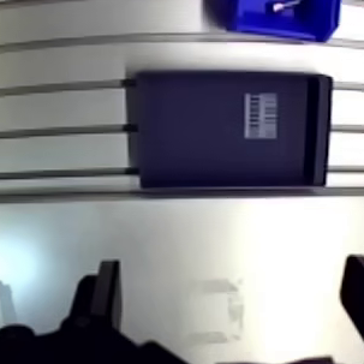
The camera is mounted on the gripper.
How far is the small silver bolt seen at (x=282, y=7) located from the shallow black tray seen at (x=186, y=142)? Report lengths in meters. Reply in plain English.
Roughly 0.18 m in a straight line.
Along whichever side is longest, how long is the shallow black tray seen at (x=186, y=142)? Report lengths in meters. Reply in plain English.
Around 0.23 m, longest side.
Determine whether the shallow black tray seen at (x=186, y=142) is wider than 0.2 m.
nope
